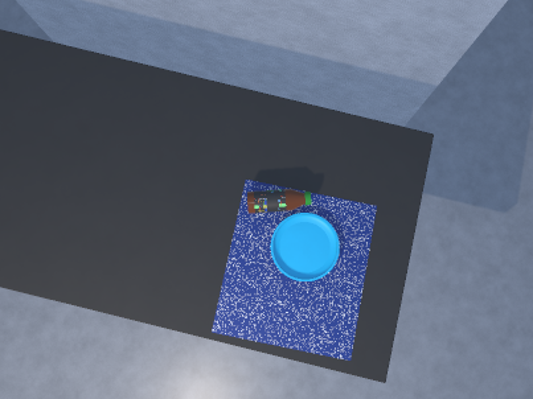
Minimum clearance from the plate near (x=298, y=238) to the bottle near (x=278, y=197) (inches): 0.4
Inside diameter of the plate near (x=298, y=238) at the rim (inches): 5.7
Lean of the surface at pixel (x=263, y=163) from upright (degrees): 90
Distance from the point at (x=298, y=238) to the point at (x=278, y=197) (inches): 4.2
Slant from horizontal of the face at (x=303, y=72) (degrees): 90
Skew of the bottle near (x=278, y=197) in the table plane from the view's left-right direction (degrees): 4
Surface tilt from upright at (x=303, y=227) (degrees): 88
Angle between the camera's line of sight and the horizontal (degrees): 79
